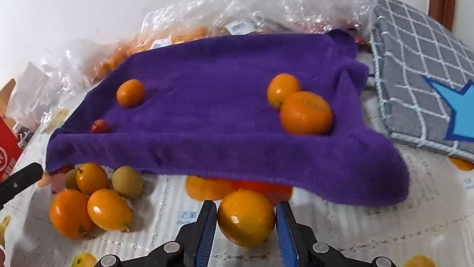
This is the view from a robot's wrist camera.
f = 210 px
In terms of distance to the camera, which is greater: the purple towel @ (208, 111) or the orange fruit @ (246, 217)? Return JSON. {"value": "purple towel"}
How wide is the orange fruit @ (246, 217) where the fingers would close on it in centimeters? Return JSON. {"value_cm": 2.9}
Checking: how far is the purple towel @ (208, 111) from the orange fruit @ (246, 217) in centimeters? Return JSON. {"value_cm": 14.1}
